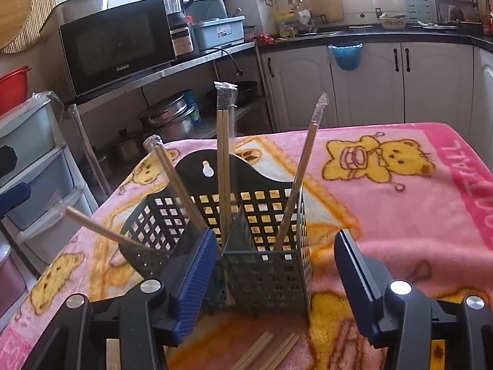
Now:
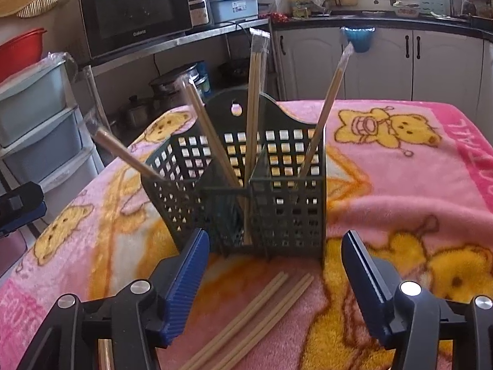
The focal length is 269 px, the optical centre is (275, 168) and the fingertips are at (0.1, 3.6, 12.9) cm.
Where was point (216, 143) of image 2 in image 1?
[190, 207]
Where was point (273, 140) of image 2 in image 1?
[249, 200]
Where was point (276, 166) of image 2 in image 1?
[255, 224]
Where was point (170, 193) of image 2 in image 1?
[150, 258]
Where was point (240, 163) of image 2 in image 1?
[218, 223]
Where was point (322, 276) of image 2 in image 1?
[308, 335]
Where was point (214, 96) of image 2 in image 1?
[185, 155]
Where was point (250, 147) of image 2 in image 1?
[224, 209]
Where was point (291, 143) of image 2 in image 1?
[268, 203]
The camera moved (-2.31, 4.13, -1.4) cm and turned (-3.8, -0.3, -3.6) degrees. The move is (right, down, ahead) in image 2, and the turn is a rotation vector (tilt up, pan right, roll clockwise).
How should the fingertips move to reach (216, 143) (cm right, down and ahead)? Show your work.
In image 1: (190, 207)
Lens distortion: small
With the camera's turn undone = (190, 207) rotated by (3.8, 0.3, 3.6) degrees = (190, 184)
Parallax in y = 184 - 143 = 41 px
Pixels from centre = 184 - 168 = 16 px
Depth = (focal length * move down - pixels from centre * move ahead) / parallax = (269 * 4.13 - 16 * (-1.4)) / 41 = (1110.97 - (-22.4)) / 41 = 1133.37 / 41 = 27.6 cm
Right of the camera = (x - centre x) * depth / focal length = (216 - 275) * 27.6 / 269 = -6.1 cm
Down from the camera = (y - centre y) * depth / focal length = (143 - 168) * 27.6 / 269 = -2.6 cm
Offset = (right, down, depth) - fingertips = (-6.1, -2.6, 27.6) - (0.1, 3.6, 12.9) = (-6.2, -6.2, 14.7) cm
Between the fingers? no
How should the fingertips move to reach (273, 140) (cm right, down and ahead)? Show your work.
In image 1: (249, 200)
Lens distortion: small
With the camera's turn undone = (249, 200) rotated by (3.8, 0.3, 3.6) degrees = (249, 180)
Parallax in y = 180 - 140 = 40 px
Pixels from centre = 180 - 168 = 12 px
Depth = (focal length * move down - pixels from centre * move ahead) / parallax = (269 * 4.13 - 12 * (-1.4)) / 40 = (1110.97 - (-16.8)) / 40 = 1127.77 / 40 = 28.2 cm
Right of the camera = (x - centre x) * depth / focal length = (273 - 275) * 28.2 / 269 = -0.2 cm
Down from the camera = (y - centre y) * depth / focal length = (140 - 168) * 28.2 / 269 = -2.9 cm
Offset = (right, down, depth) - fingertips = (-0.2, -2.9, 28.2) - (0.1, 3.6, 12.9) = (-0.3, -6.5, 15.3) cm
Between the fingers? no
